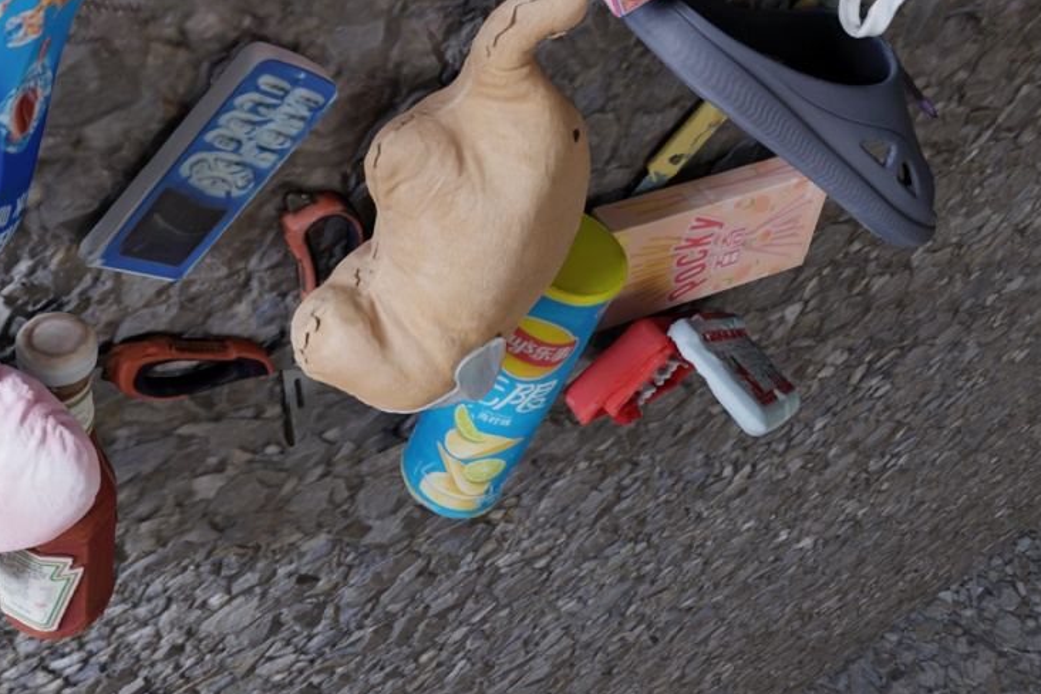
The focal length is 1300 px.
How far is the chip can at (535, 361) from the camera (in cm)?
76.5
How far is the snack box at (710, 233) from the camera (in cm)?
78.7
